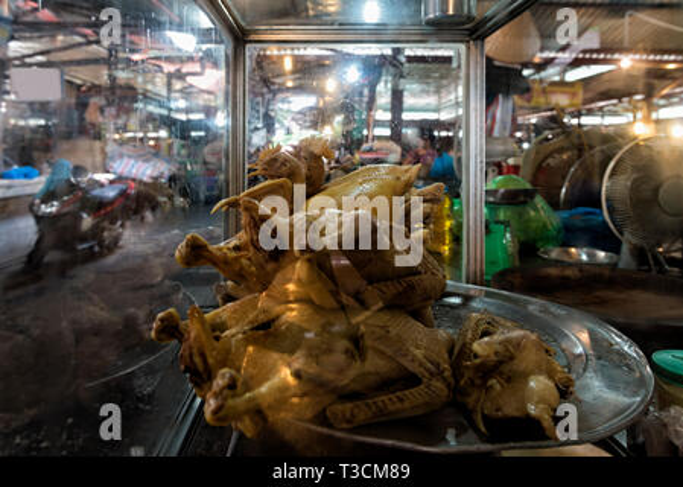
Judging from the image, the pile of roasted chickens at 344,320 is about 40.9 cm long.
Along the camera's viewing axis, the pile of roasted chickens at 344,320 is 52.6 cm out.
